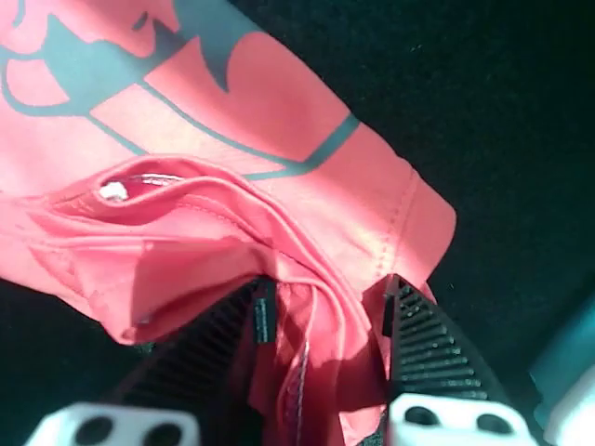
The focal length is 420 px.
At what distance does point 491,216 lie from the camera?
167 mm

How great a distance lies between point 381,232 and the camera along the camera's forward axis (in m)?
0.140

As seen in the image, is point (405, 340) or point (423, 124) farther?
point (423, 124)

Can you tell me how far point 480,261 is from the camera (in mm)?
173

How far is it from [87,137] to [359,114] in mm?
89

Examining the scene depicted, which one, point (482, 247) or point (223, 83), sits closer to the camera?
point (223, 83)

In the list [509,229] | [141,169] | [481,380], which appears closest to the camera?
[481,380]

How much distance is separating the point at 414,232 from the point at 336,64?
0.210 feet

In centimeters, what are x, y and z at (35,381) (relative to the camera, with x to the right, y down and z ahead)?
(-11.0, 7.0, 18.1)

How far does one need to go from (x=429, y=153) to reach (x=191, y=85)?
8.8 cm

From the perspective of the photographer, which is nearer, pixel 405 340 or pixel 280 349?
pixel 405 340

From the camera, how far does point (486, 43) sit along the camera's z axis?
0.480 feet

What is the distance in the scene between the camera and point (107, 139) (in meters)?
0.129

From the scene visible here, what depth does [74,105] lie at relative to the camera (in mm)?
128

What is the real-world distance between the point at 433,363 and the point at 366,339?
44 millimetres

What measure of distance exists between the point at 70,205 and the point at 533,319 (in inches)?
7.32

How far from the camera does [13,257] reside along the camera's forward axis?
132mm

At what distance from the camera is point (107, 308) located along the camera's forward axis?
13.0 centimetres

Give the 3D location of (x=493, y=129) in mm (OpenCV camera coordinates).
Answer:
(74, -32, 156)

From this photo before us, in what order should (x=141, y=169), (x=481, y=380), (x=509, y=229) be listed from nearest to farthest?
(x=481, y=380)
(x=141, y=169)
(x=509, y=229)

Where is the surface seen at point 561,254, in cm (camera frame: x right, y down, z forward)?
(11.0, 1.5, 17.4)

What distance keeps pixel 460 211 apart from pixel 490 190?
0.53 inches

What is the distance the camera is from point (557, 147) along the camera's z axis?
0.159 m
